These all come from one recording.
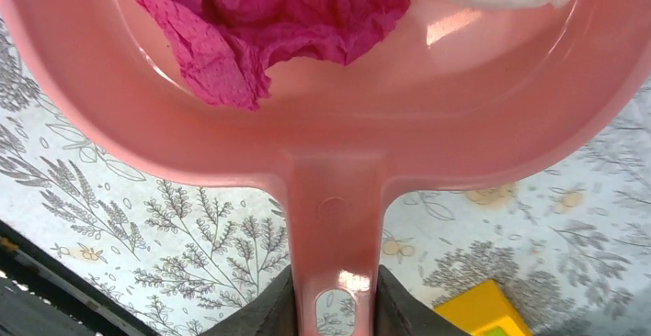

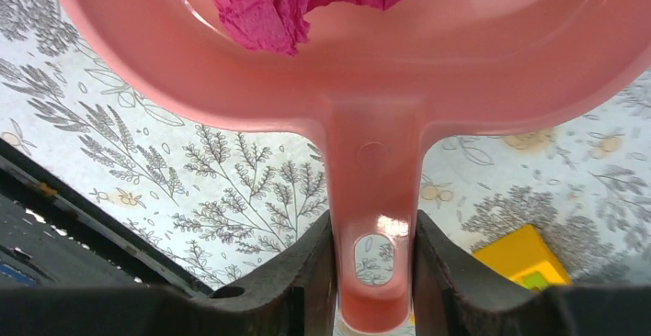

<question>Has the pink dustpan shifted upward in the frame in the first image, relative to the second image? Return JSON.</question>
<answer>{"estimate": "no"}</answer>
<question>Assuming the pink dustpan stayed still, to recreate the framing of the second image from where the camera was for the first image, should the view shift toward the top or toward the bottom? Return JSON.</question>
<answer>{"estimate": "toward the bottom"}</answer>
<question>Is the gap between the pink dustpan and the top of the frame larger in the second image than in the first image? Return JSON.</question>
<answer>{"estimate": "no"}</answer>
